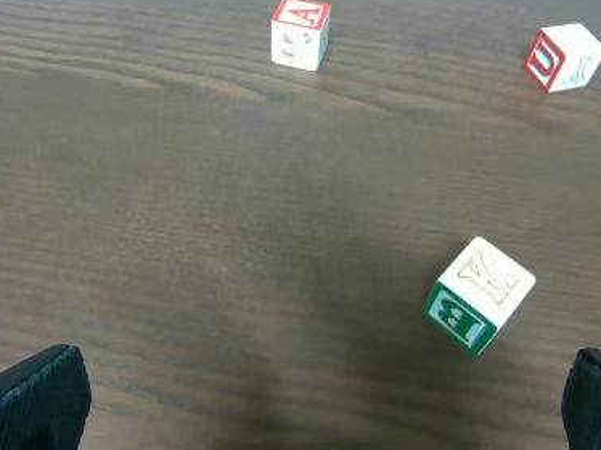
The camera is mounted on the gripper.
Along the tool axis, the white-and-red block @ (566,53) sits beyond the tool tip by 244 millimeters.
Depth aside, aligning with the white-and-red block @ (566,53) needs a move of 146 millimeters right and 9 millimeters up.
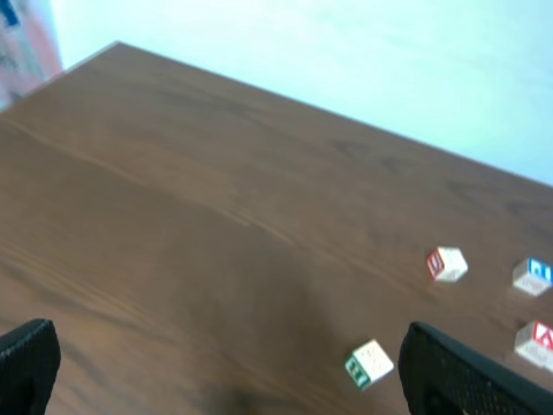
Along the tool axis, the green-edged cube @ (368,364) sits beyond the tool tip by 183 millimeters.
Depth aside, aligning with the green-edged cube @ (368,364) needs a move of 136 millimeters right and 218 millimeters down.
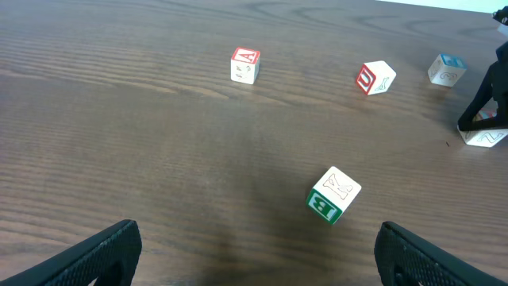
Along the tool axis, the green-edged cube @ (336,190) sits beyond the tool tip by 98 millimeters.
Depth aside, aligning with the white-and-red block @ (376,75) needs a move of 146 millimeters right and 9 millimeters up.
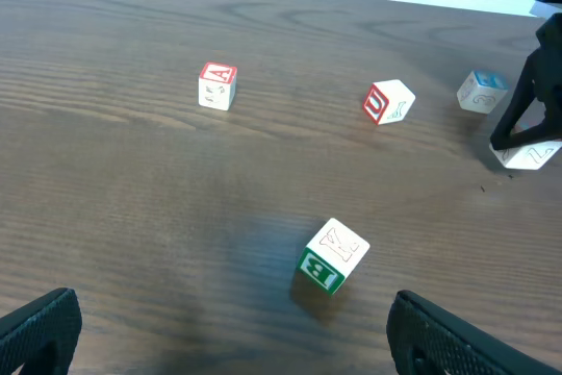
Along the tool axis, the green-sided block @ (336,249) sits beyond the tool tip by 98 millimeters.
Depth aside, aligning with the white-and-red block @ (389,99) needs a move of 146 millimeters right and 9 millimeters up.
